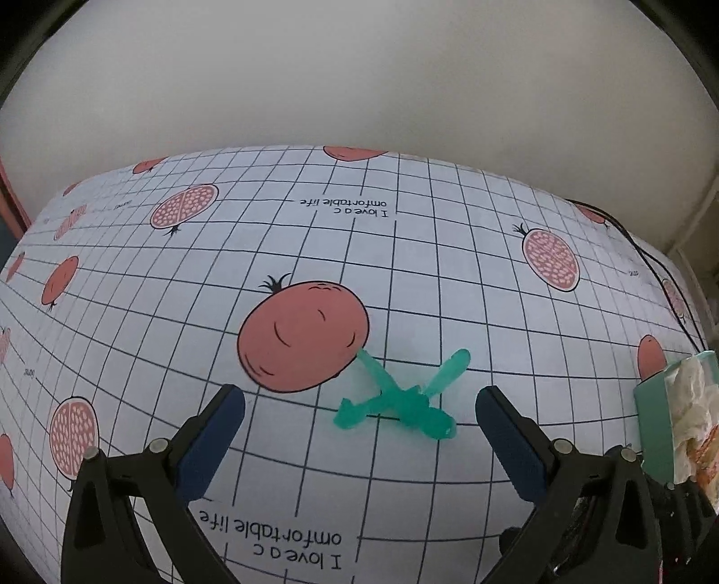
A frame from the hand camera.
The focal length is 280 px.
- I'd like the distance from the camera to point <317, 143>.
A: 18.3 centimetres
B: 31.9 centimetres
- B
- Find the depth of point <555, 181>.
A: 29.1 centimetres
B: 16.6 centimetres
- A
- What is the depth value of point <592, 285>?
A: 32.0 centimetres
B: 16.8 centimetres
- B
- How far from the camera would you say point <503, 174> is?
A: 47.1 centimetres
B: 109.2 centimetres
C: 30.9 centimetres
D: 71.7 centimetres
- C
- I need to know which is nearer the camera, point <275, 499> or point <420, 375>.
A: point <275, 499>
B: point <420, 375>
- A
